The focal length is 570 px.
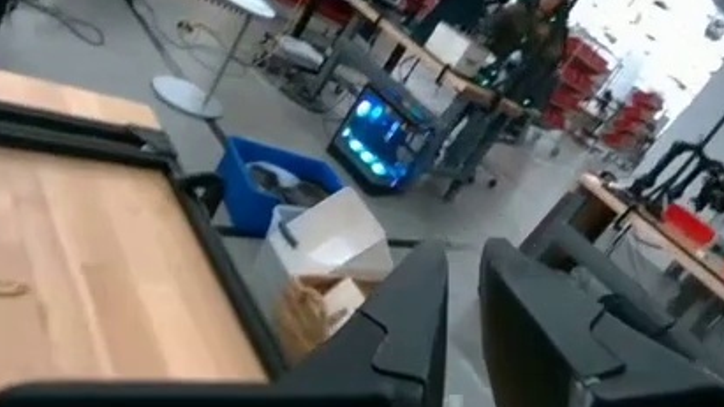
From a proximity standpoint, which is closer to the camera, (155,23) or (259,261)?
(259,261)

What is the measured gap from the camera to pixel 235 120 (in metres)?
3.223

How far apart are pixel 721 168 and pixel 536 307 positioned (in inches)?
148.69

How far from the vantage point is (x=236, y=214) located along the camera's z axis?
2319 millimetres

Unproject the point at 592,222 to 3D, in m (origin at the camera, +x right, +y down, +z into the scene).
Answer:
(1.289, 0.108, 3.123)

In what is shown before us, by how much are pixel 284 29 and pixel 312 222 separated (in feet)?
9.412

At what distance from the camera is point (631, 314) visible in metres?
2.740

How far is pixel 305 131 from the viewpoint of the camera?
144.67 inches

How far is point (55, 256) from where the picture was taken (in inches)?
23.26

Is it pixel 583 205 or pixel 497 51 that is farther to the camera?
pixel 497 51

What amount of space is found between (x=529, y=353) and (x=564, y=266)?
3.470m

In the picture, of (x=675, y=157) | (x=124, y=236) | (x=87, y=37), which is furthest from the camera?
(x=675, y=157)

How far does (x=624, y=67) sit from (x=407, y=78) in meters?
1.904

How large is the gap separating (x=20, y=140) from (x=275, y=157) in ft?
6.588

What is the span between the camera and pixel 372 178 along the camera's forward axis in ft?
11.454

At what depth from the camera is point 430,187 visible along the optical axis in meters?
4.155

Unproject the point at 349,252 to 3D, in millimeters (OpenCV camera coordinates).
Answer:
(-41, 176, 2117)

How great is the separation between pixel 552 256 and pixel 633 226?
519mm

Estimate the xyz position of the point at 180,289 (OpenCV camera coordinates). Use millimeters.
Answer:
(-195, 92, 645)

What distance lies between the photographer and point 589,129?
4.686 m

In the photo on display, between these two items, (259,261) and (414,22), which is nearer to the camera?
(259,261)

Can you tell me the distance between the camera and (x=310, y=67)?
14.354 ft

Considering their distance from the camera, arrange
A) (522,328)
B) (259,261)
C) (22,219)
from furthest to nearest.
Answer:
(259,261), (22,219), (522,328)
